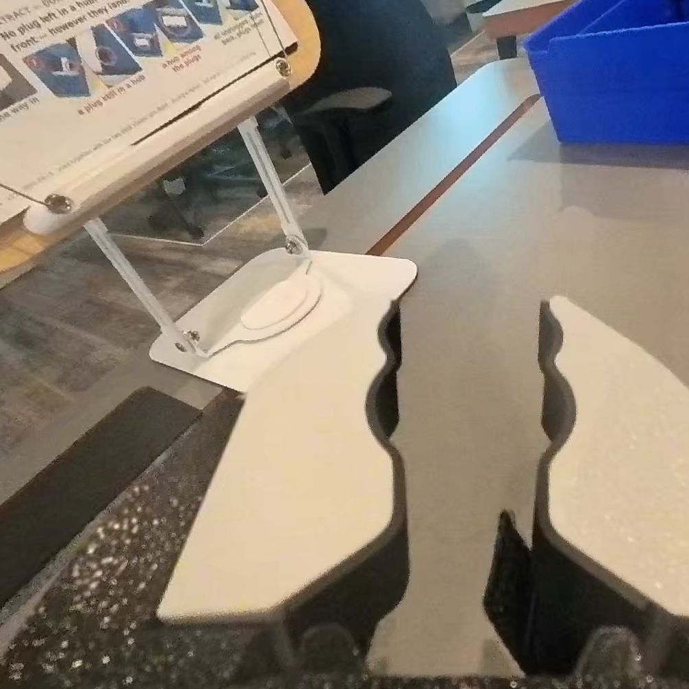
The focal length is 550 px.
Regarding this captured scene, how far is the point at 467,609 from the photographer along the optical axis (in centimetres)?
23.5

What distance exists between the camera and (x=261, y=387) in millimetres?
102

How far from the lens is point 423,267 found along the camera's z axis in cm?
46.2

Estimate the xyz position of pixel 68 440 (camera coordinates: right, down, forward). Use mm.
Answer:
(-208, 76, 496)

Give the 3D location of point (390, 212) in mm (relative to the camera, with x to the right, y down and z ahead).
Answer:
(53, -135, 568)

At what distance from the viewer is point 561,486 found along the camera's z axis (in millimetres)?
73

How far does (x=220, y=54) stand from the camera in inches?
16.80

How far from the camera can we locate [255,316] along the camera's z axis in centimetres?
49.5

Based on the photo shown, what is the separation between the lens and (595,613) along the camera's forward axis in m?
0.064

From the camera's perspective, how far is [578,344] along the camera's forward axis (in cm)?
10.1

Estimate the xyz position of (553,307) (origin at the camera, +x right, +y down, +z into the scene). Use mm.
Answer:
(46, -8, 113)

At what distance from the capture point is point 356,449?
86mm

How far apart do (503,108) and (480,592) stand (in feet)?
1.984
